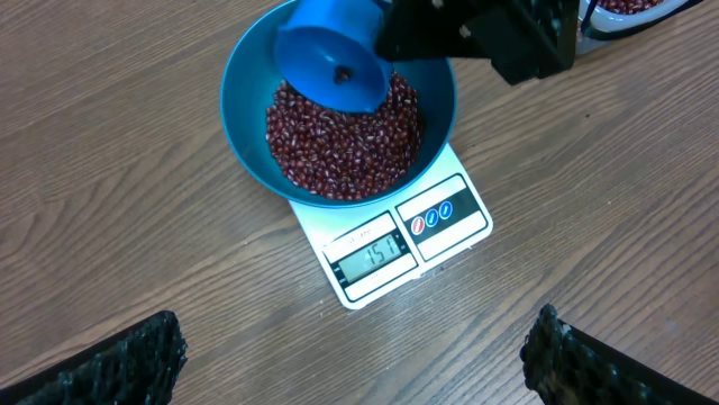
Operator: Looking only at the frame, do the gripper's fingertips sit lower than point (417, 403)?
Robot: Nope.
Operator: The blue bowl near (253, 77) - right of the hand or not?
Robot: nope
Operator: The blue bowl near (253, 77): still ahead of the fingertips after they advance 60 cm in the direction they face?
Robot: nope
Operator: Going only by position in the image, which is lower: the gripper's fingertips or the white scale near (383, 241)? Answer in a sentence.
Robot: In the image, the gripper's fingertips appear lower than the white scale near (383, 241).
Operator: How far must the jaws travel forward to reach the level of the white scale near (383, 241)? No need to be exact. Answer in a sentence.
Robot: Measured along the approach axis, the fingertips are short of the white scale near (383, 241) by 8 in.
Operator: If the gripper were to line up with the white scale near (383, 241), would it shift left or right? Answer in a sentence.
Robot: In this image, the white scale near (383, 241) sits on the gripper's right.
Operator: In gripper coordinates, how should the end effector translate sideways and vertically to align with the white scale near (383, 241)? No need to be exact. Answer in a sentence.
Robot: In the gripper frame, pointing the fingers straight at the white scale near (383, 241) calls for a shift of 1 in to the right and 4 in down.
